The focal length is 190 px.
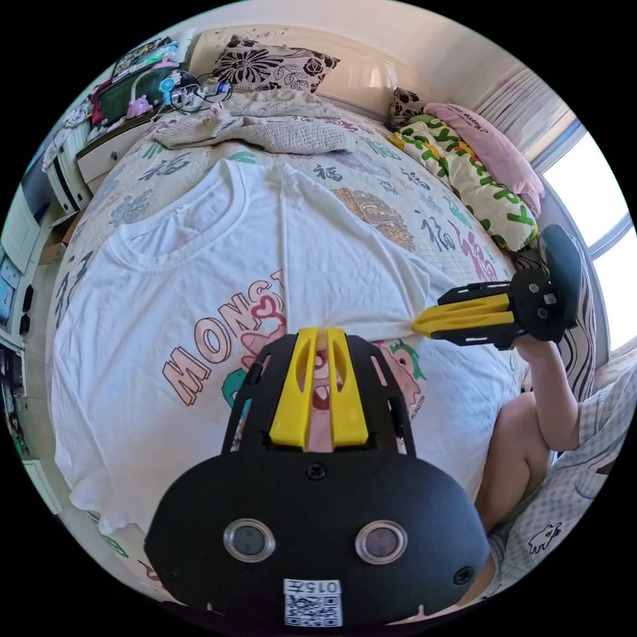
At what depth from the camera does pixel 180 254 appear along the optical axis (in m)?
0.170

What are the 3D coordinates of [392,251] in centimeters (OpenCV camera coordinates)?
(11.4, -11.6, 27.5)

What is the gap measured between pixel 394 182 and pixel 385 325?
434 millimetres

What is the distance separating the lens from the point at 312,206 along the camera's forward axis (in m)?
0.260

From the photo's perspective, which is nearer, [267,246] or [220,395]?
[220,395]

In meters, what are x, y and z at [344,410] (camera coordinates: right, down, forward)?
(0.009, 0.035, 0.070)

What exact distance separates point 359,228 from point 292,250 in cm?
11.9

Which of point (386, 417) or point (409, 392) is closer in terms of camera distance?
point (386, 417)

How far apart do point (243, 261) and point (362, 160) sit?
0.482 metres

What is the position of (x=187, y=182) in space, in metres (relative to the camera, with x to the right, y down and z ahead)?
(-0.231, -0.242, 0.212)

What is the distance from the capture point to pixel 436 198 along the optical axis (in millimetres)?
464

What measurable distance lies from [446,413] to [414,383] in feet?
0.262

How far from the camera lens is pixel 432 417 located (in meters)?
0.201

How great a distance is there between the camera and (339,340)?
4.29 inches

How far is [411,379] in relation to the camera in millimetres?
209

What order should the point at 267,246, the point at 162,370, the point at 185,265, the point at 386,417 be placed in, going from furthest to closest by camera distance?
the point at 267,246, the point at 185,265, the point at 162,370, the point at 386,417

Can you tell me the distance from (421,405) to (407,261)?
21.7 centimetres

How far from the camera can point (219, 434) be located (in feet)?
0.439

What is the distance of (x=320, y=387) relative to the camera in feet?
0.567

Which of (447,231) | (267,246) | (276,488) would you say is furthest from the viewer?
(447,231)

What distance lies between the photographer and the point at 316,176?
301 mm

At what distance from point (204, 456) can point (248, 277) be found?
0.183m

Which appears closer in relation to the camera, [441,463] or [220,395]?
[220,395]
